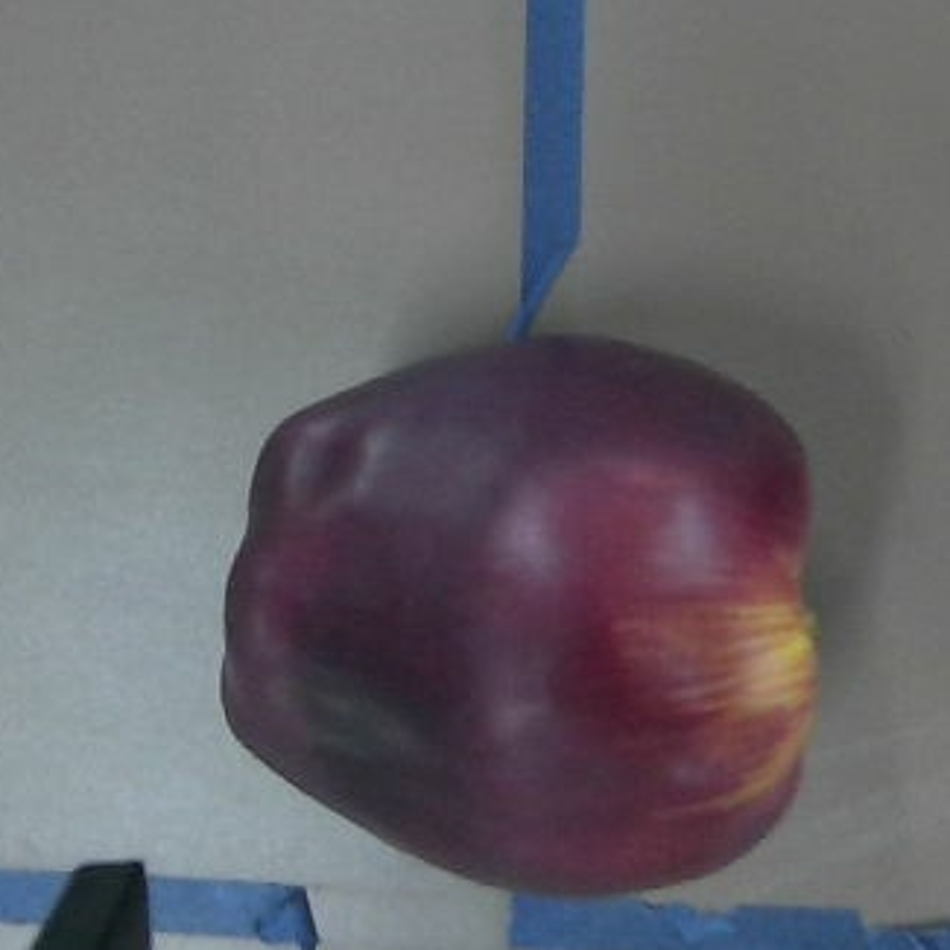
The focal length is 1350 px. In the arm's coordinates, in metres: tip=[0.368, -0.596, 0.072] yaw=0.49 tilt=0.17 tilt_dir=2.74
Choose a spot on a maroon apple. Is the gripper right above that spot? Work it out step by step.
Maroon apple: pixel (521, 627)
Where the gripper would land: (561, 839)
Offset right in the picture ≈ -0.005 m
Offset up in the picture ≈ 0.030 m
Picture right, in the arm's axes = (cos(yaw), sin(yaw)) = (cos(0.49), sin(0.49)) = (0.882, 0.471)
Picture up, in the arm's axes = (-sin(yaw), cos(yaw)) = (-0.471, 0.882)
Move = offset right × picture right + offset up × picture up = -0.005 × (0.882, 0.471) + 0.030 × (-0.471, 0.882) = (-0.019, 0.024) m
Goal = tip + move = (0.368, -0.596) + (-0.019, 0.024) = (0.349, -0.572) m
Length of the move = √((-0.019)² + 0.024²) = 0.031 m
Lined up (within 0.02 m)? 0.031 ≥ 0.02, so no
